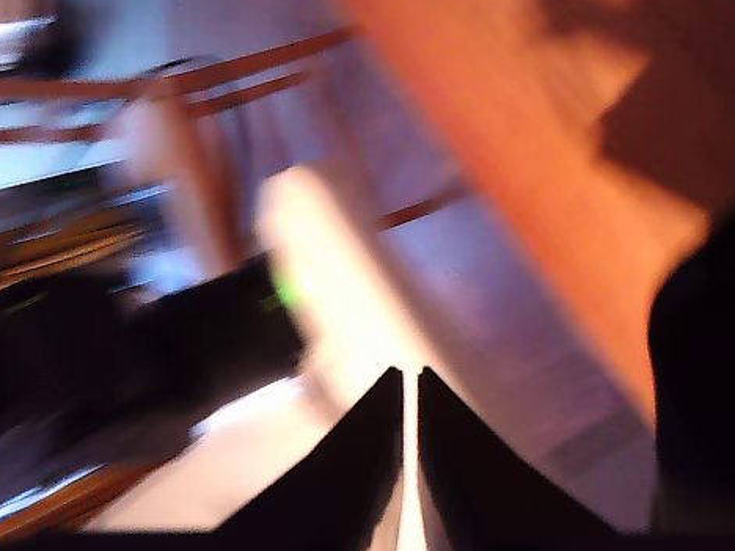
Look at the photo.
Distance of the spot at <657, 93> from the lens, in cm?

About 17.6 cm

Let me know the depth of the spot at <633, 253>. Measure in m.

About 0.198 m

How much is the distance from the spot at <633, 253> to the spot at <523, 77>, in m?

About 0.061 m

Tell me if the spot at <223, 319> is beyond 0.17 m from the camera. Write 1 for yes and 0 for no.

1

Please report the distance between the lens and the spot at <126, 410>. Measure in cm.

About 30.8 cm

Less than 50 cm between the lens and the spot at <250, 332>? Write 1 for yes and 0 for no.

1

